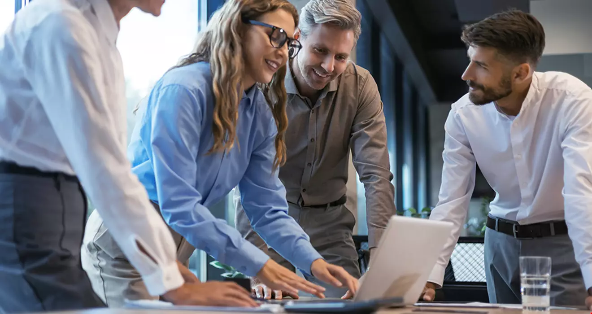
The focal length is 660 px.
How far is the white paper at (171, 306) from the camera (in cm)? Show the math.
Opposite edges: (123, 303), (283, 308)
Actual span ≈ 31.2 cm
Apparent span = √((283 − 123)² + (308 − 303)²) = 160 px
Depth = focal length × actual span ÷ apparent span = 660 × 31.2 ÷ 160 = 128.7 cm
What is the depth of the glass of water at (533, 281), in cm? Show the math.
Opposite edges: (535, 256), (535, 313)
Actual span ≈ 15.5 cm
Apparent span = 313 − 256 = 57 px
Depth = focal length × actual span ÷ apparent span = 660 × 15.5 ÷ 57 = 179.5 cm
